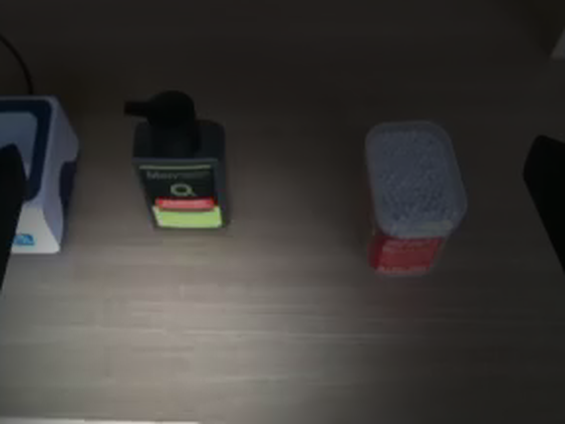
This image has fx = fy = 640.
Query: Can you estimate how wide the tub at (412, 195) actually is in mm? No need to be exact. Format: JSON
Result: {"result_mm": 62}
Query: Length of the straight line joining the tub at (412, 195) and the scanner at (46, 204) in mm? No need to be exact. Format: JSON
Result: {"result_mm": 259}
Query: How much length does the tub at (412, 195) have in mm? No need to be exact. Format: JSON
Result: {"result_mm": 110}
